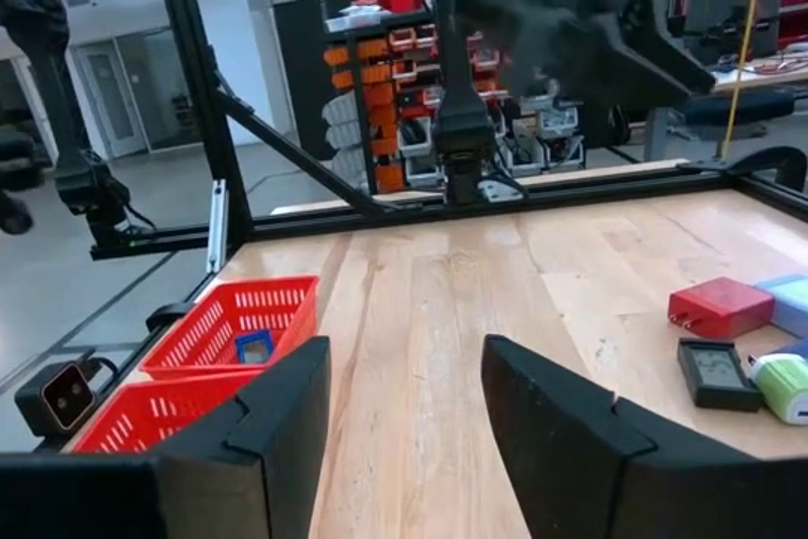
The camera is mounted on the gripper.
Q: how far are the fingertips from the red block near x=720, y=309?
37.5 centimetres

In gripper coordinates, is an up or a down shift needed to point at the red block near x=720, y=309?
down

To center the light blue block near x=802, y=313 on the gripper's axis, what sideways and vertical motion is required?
right: 31.8 centimetres, then down: 9.8 centimetres

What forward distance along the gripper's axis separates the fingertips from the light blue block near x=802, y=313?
22.8 centimetres

